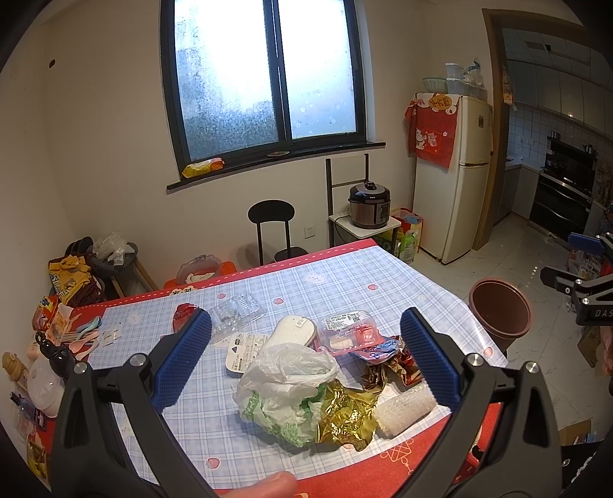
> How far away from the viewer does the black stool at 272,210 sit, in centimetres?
around 121.9 centimetres
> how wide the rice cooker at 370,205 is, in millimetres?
around 267 millimetres
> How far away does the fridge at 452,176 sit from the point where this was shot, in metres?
around 1.439 metres
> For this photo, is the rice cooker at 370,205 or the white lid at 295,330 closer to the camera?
the white lid
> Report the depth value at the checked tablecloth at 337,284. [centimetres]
around 68.9 centimetres
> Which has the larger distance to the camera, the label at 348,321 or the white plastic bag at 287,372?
the label
